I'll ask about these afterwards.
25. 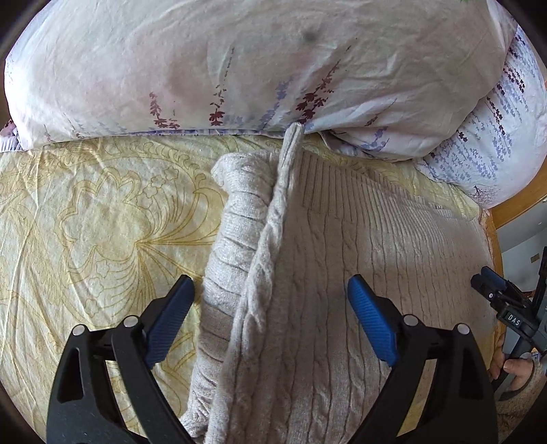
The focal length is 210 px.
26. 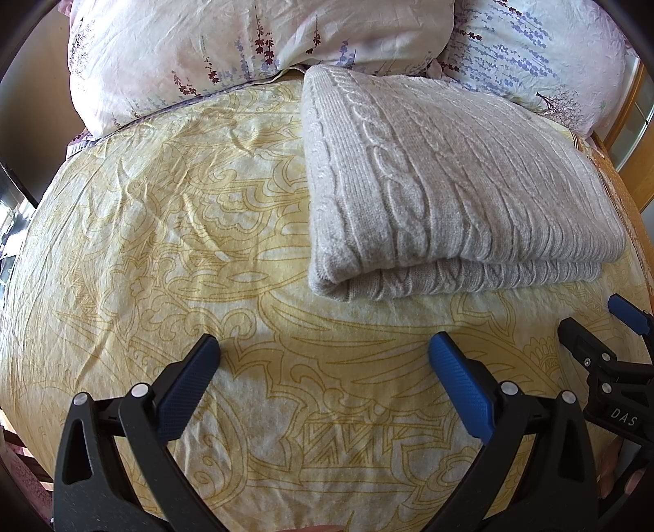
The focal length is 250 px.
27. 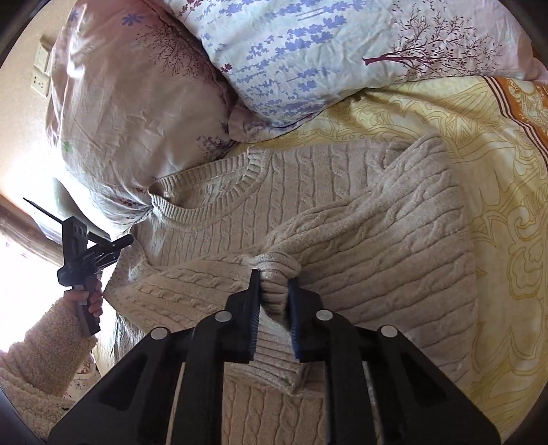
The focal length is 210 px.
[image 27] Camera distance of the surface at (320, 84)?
~16 cm.
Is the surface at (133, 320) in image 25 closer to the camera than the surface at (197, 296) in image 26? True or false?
True.
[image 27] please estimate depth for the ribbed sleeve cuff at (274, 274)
~11 cm.
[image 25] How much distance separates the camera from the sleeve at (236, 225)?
~10 cm.
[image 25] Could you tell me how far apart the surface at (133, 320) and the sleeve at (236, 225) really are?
~7 cm.
